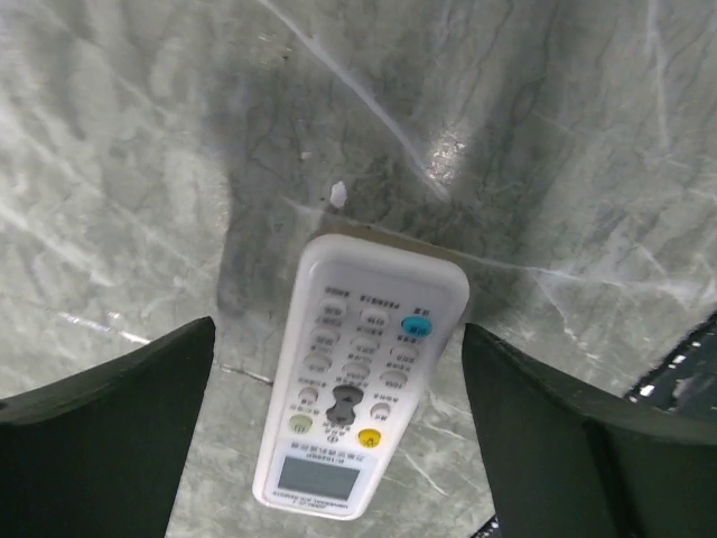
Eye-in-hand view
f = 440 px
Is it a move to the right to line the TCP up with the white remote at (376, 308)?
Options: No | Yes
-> Yes
